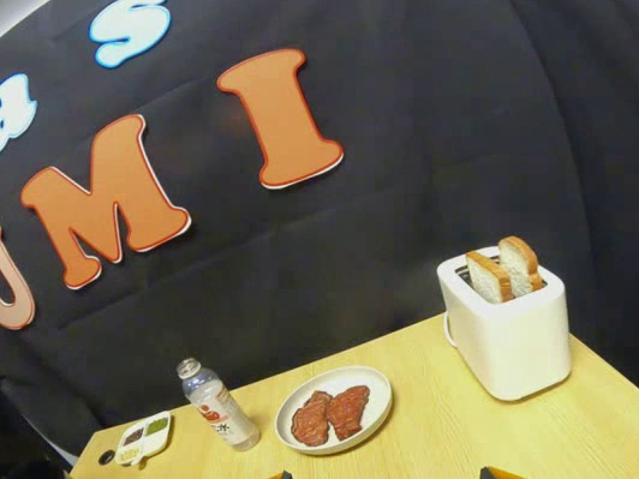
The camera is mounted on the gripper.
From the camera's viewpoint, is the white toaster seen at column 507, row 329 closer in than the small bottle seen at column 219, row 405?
Yes
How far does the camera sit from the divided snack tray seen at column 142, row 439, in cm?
Around 69.7cm
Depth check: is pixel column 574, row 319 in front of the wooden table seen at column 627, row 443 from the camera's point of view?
No
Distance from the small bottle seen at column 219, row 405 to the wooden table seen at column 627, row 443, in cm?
Around 57.0cm
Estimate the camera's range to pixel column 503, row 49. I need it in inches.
Around 24.6in
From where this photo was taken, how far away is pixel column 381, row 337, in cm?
Around 75.4cm
